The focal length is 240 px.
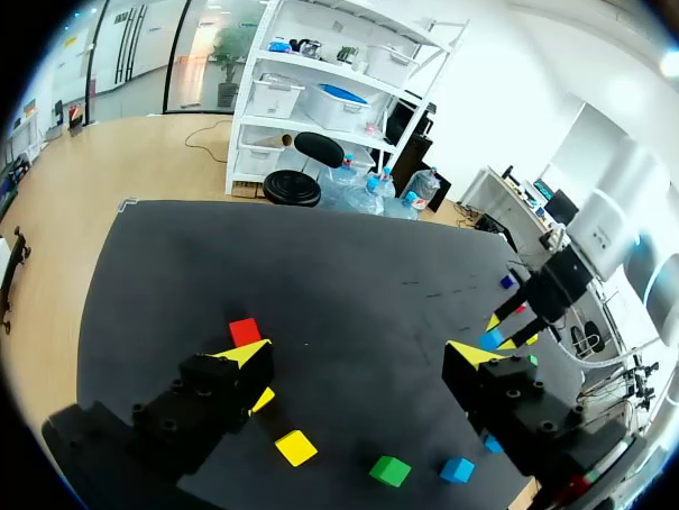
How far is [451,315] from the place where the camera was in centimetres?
39.7

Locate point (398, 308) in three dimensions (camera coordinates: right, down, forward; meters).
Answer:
(0.095, 0.086, 0.367)

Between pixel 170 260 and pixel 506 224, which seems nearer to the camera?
pixel 170 260

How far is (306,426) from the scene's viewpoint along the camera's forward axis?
208 mm

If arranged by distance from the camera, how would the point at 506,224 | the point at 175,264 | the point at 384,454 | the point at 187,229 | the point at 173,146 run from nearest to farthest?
the point at 384,454 < the point at 175,264 < the point at 187,229 < the point at 173,146 < the point at 506,224

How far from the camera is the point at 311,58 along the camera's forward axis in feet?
3.154

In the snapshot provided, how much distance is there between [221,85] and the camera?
2035mm

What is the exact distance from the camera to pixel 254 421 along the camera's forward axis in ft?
0.634

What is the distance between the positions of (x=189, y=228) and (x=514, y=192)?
107.89 inches

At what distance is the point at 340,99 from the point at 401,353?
1342 millimetres

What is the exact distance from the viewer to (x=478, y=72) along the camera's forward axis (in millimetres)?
1502

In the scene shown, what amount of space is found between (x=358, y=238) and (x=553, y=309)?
1.154 feet

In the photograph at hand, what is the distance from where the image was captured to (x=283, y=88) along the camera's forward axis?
1.044m

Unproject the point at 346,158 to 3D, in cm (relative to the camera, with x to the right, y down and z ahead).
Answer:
(3.5, -59.8, 138.9)

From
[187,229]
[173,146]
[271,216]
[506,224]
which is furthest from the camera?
[506,224]

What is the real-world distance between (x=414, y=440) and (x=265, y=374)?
25.6cm

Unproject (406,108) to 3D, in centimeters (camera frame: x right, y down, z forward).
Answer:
(52.4, -119.8, 160.0)

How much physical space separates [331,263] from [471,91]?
2470 mm

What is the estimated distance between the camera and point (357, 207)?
1.271 meters

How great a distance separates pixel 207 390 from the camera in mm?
61

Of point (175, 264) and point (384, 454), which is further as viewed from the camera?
point (175, 264)

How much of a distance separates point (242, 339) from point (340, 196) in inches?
47.00

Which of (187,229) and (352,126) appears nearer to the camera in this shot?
(187,229)
